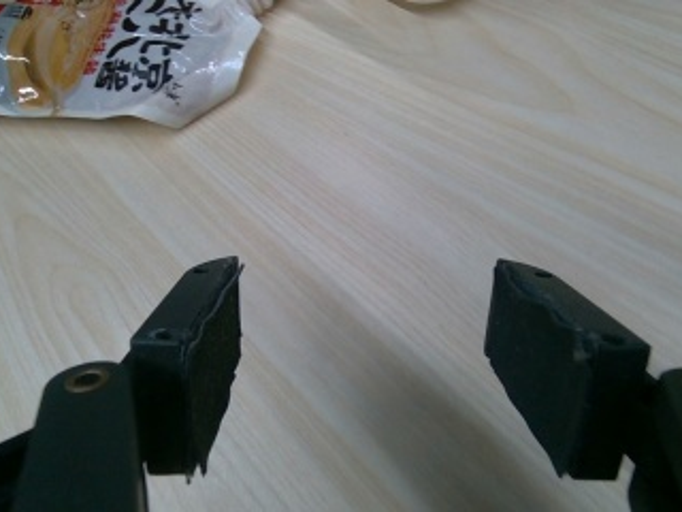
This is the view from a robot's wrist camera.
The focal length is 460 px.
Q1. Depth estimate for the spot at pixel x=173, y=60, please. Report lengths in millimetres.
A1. around 196 millimetres

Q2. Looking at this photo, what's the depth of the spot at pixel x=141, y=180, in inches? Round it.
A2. around 7 inches

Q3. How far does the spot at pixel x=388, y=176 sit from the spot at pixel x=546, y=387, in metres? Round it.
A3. around 0.10 metres

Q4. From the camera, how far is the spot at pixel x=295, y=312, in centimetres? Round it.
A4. around 15 centimetres

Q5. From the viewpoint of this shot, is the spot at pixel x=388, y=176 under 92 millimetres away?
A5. no

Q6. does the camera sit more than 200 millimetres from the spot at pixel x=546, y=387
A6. no

